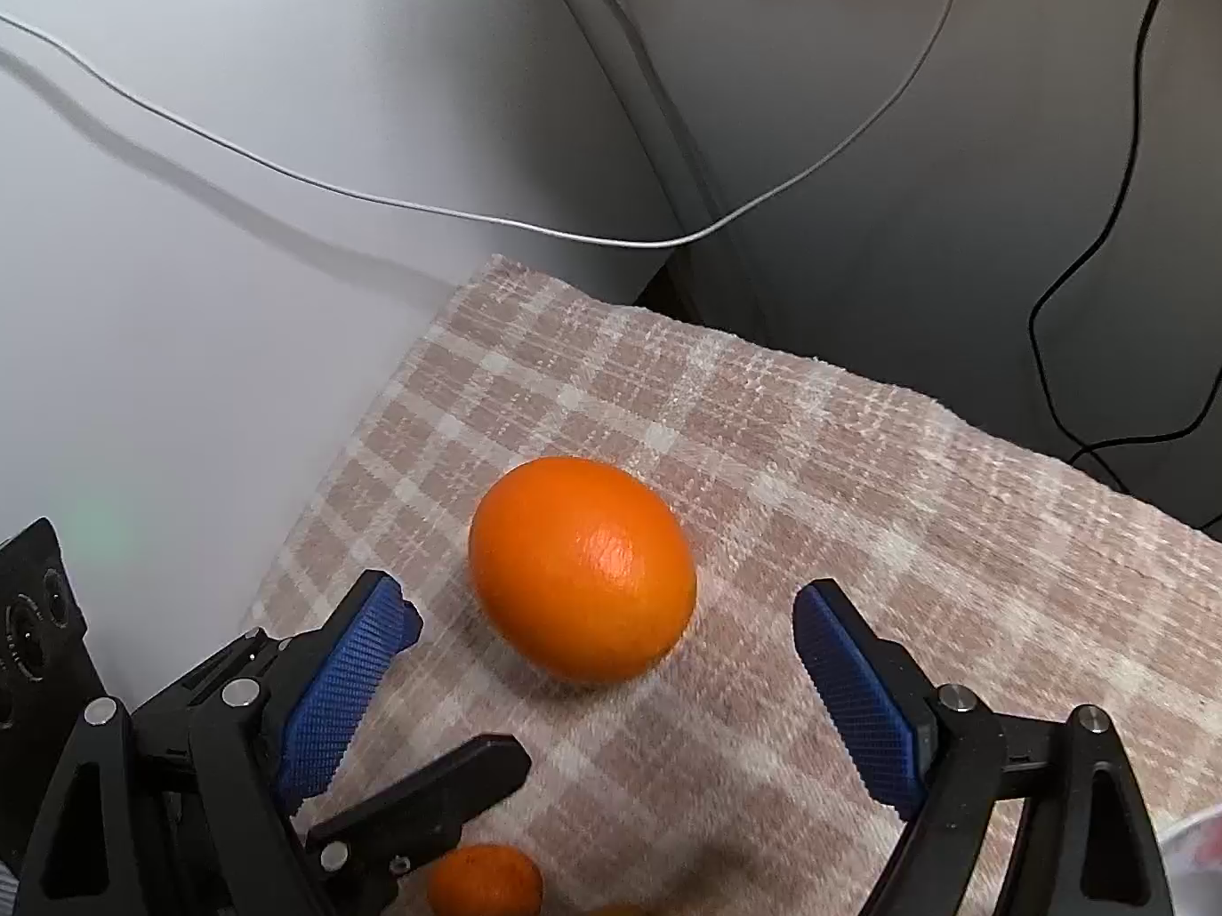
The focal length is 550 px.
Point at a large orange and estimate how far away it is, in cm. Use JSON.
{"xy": [581, 564], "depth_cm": 13.5}
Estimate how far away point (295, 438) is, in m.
0.268
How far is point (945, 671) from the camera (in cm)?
12.6
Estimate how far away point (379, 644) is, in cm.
9.8
